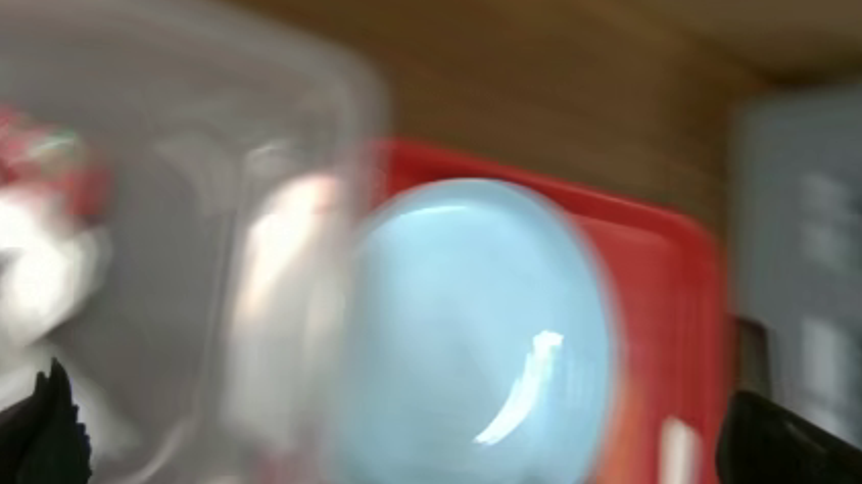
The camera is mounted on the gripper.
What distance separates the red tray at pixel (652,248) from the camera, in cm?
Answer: 41.9 centimeters.
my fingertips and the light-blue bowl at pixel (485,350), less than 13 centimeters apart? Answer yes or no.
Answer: No.
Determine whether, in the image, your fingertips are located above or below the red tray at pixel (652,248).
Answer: Below.
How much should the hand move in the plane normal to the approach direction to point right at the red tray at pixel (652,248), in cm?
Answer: Right 15.9 centimeters; down 14.4 centimeters.
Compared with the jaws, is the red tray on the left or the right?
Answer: Right.
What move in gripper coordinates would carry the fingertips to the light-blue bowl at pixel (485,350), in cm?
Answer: Right 4.4 centimeters; down 15.6 centimeters; forward 20.6 centimeters.
